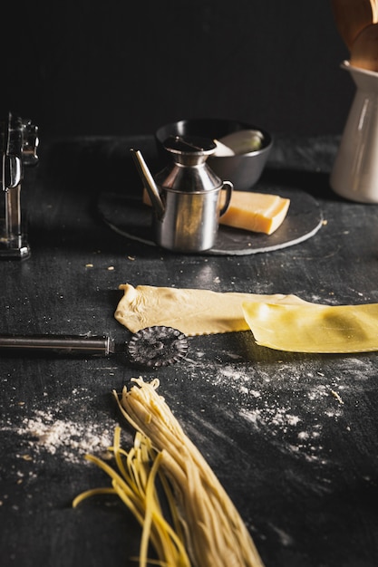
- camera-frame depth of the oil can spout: 1.45 m
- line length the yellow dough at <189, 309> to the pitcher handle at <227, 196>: 0.22 m
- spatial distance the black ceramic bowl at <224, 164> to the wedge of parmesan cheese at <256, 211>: 0.09 m
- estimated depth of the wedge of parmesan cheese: 1.54 m
